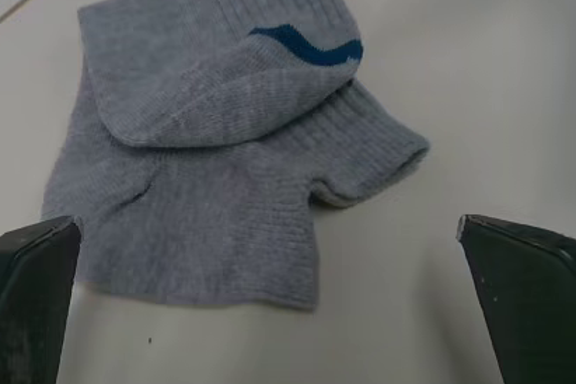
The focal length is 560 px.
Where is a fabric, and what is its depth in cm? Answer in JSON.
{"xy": [224, 111], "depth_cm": 14.2}
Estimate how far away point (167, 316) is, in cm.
12.3
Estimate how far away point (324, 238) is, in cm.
12.9
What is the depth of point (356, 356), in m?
0.111
